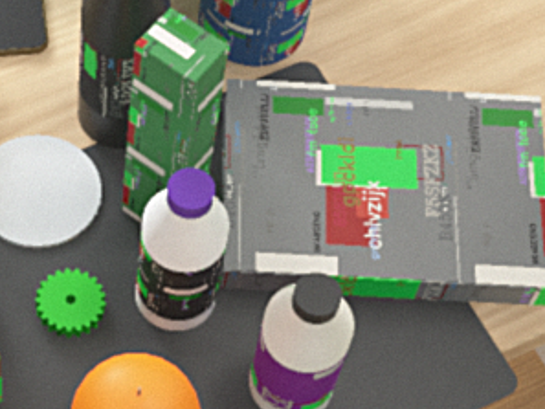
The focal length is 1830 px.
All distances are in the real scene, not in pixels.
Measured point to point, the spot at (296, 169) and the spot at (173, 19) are 0.7 ft apart.
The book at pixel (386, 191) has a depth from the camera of 4.3 ft.
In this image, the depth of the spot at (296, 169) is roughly 4.3 ft.
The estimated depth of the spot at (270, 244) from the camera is 4.2 ft.
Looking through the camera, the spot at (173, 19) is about 3.7 ft away.
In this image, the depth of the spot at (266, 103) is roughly 4.4 ft.
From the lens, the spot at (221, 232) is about 3.9 ft away.
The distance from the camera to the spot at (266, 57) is 4.5 ft.
